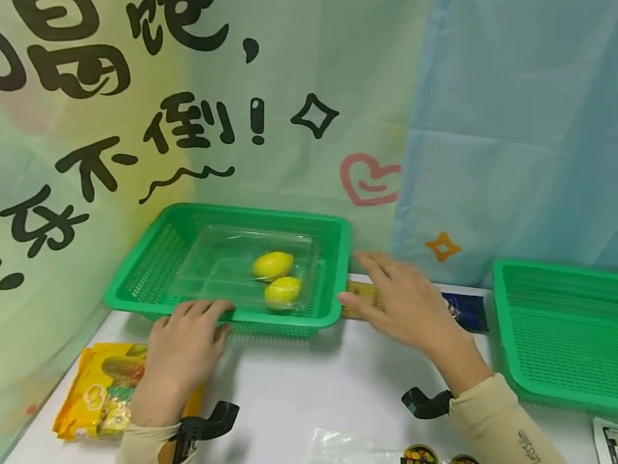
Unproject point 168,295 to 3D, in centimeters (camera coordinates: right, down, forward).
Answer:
(-23.8, 12.1, 67.4)

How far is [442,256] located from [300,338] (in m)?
0.297

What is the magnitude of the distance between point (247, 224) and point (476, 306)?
17.52 inches

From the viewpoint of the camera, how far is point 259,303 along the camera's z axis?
693 millimetres

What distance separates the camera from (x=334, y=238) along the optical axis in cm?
70.4

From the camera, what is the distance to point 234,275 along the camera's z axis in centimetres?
70.7

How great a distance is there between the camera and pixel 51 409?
1.800 feet

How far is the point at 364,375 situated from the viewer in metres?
0.568

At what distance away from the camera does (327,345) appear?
61.8 centimetres

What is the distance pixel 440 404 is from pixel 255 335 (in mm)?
327

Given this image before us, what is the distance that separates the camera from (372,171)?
0.628 metres

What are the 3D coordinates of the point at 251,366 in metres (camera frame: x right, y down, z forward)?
(-0.087, 0.228, 0.586)

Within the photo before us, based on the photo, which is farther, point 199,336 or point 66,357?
point 66,357

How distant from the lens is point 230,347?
0.634 metres

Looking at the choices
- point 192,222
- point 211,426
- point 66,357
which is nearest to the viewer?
point 211,426

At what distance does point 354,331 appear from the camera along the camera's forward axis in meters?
0.646

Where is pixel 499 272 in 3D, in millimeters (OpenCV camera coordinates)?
(316, 74, 612)

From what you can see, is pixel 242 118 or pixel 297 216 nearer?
pixel 242 118

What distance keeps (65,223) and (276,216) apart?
12.79 inches

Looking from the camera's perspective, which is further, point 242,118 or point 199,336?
point 242,118

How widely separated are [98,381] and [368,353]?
0.373 metres

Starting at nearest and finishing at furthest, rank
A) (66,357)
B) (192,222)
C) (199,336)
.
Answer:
(199,336)
(66,357)
(192,222)

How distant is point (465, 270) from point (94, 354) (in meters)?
0.608
